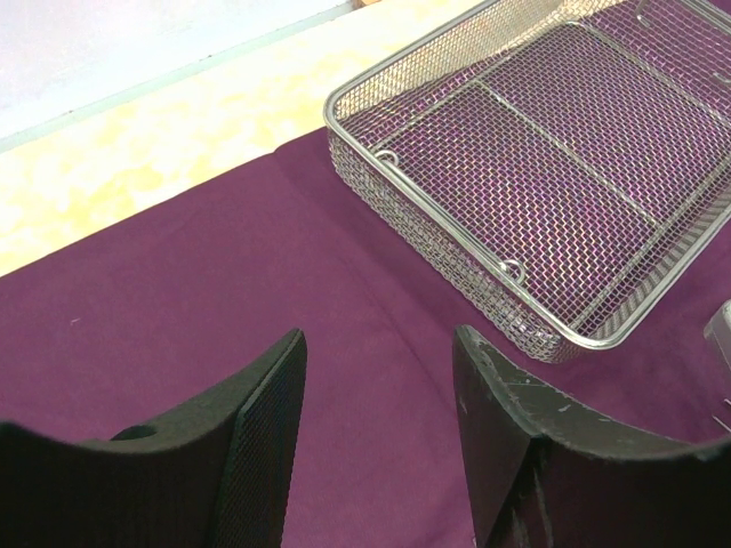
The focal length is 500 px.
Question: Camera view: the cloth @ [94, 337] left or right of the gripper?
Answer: Left

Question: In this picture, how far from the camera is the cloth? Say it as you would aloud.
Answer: Thirty-three centimetres

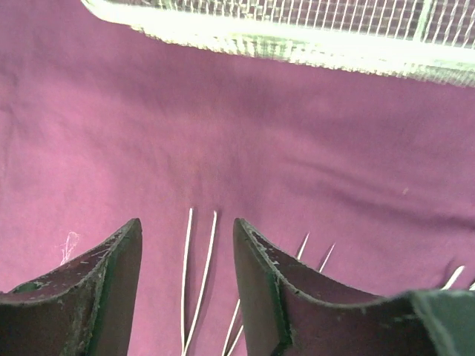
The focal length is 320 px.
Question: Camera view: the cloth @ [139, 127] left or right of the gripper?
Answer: Left

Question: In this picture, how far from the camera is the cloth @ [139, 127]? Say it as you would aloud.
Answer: Twenty-two centimetres

